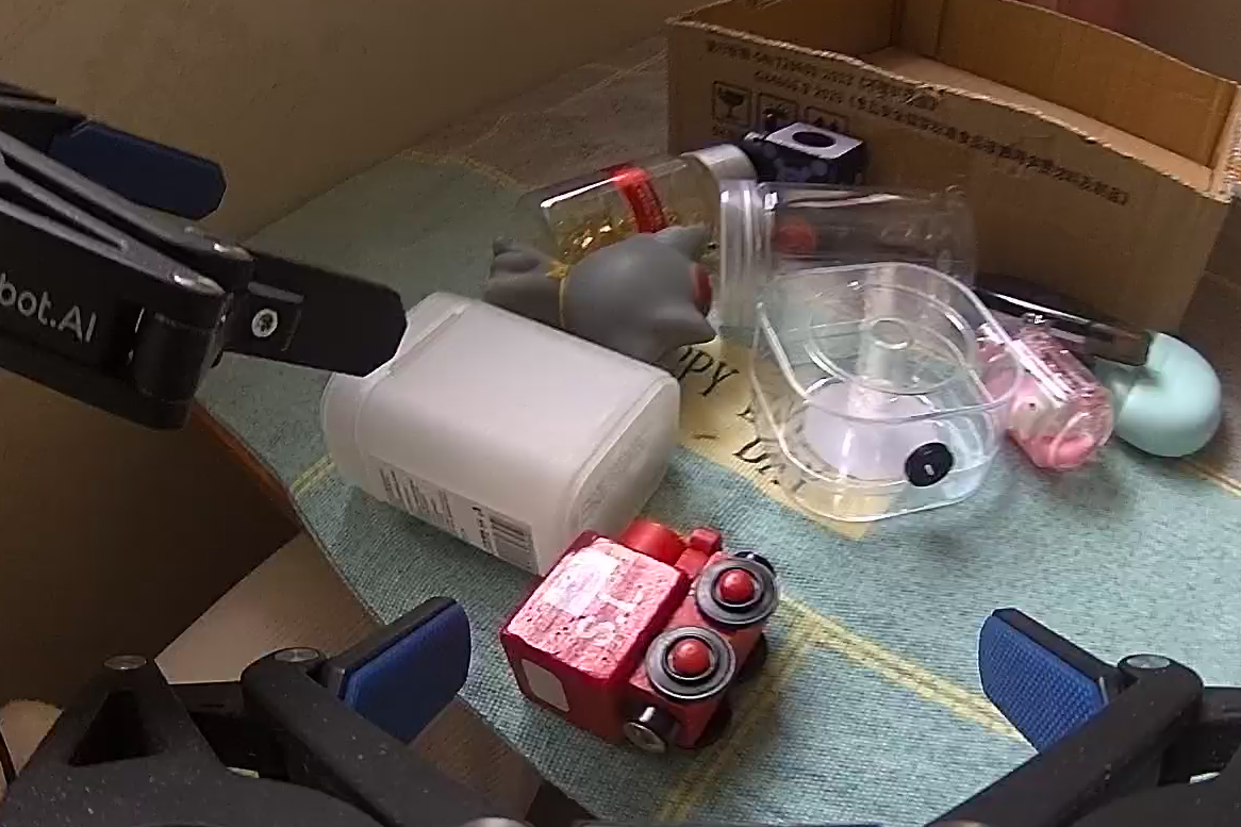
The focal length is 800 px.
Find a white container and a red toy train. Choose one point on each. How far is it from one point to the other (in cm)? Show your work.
White container: at (501, 429), depth ≈ 19.2 cm
Red toy train: at (638, 630), depth ≈ 16.6 cm
Gap across the image ≈ 5.7 cm
Depth gap = 19.2 - 16.6 = 2.6 cm
Distance = √(gap across the image² + depth gap²) = √(5.7² + 2.6²) = 6.3 cm
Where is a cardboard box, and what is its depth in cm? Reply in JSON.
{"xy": [1093, 155], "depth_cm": 25.8}
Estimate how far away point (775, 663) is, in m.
0.196
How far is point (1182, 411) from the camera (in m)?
0.241
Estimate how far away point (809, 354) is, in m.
0.227
